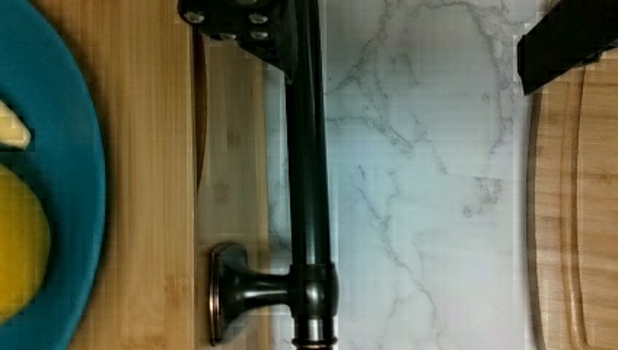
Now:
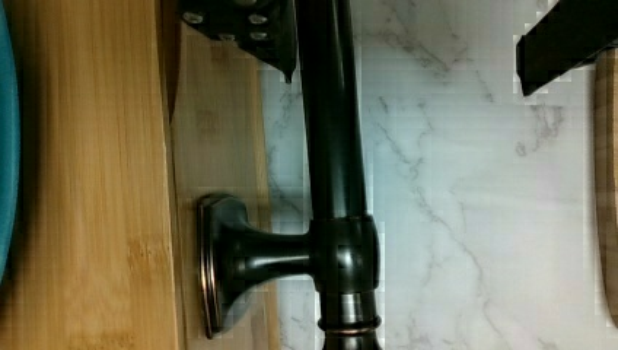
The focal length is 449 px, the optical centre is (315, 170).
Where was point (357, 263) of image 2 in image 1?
[321, 298]
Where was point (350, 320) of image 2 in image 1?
[314, 338]
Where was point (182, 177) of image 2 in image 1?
[202, 233]
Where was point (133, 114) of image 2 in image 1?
[172, 193]
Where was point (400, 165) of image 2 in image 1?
[373, 220]
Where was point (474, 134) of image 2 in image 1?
[431, 198]
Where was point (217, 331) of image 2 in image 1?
[218, 342]
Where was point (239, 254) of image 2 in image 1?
[237, 287]
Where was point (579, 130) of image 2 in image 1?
[513, 198]
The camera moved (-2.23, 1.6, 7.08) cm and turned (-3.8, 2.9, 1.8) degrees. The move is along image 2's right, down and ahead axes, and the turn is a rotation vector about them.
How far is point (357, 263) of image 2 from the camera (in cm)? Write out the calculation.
Match in image 1: (321, 298)
Lens distortion: small
Without the rotation = (321, 298) rotated by (3.8, -2.9, -1.8) degrees = (302, 267)
Shift in x = 302 - 357 = -55 px
Pixels from centre = 302 - 315 = -13 px
Depth = (focal length * move right - pixels from centre * move ahead) / shift = (449 * (-2.23) - (-13) * 7.08) / (-55) = (-1001.27 - (-92.04)) / (-55) = -909.23 / (-55) = 16.5 cm
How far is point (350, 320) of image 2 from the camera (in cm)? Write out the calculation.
Match in image 1: (314, 338)
Lens distortion: small
Without the rotation = (314, 338) rotated by (3.8, -2.9, -1.8) degrees = (296, 305)
Shift in x = 296 - 350 = -54 px
Pixels from centre = 296 - 315 = -19 px
Depth = (focal length * move right - pixels from centre * move ahead) / shift = (449 * (-2.23) - (-19) * 7.08) / (-54) = (-1001.27 - (-134.52)) / (-54) = -866.75 / (-54) = 16.1 cm
